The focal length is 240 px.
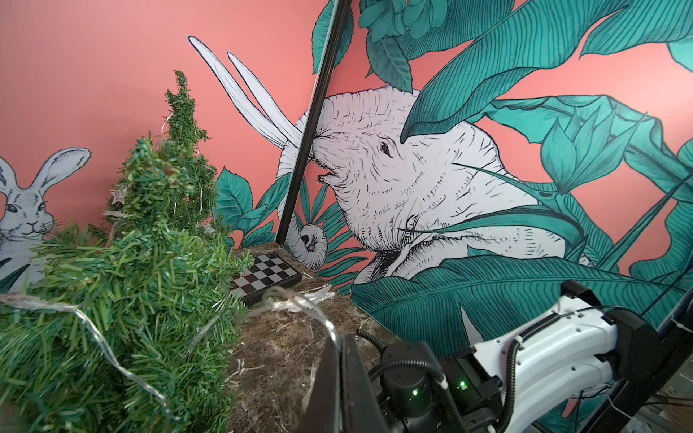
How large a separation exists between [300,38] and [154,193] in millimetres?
769

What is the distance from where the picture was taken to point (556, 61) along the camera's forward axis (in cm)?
53.5

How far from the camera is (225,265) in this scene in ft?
0.789

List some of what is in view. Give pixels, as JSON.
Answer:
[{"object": "clear string light", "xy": [299, 299]}]

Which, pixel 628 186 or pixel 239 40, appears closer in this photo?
pixel 628 186

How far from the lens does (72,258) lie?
15.9 cm

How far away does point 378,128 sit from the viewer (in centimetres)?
78.2

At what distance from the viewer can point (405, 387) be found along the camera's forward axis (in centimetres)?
27.6

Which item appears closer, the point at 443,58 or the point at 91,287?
the point at 91,287

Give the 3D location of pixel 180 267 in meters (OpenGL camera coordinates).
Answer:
(-0.125, -0.042, -0.190)

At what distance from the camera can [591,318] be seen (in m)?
0.317

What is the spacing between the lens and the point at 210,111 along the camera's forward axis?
0.649 m

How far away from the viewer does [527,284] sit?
0.595m

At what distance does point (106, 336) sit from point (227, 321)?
116 mm

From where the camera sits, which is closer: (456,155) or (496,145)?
(496,145)

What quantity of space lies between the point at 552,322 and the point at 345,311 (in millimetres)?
519

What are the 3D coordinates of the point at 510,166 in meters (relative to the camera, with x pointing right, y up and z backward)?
(0.418, 0.100, -0.596)

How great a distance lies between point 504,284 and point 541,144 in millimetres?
329
